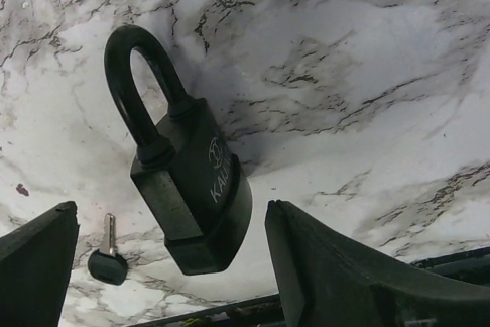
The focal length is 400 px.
Cropping slivers off the image's upper edge, which object is lost sooner, the key at column 107, row 265 or the black padlock?
(1) the key
(2) the black padlock
2
Which of right or left would make the claim 'the key at column 107, row 265 isn't on the gripper's ___' a lie, judging by the camera view?
(1) right
(2) left
2
Does the left half of the photo contain less or more of the key at column 107, row 265 than the right half?
(1) more
(2) less
1
When a scanner sweeps this picture from top to bottom, does it reach the black padlock earlier than the key at column 107, row 265?
(1) yes
(2) no
1
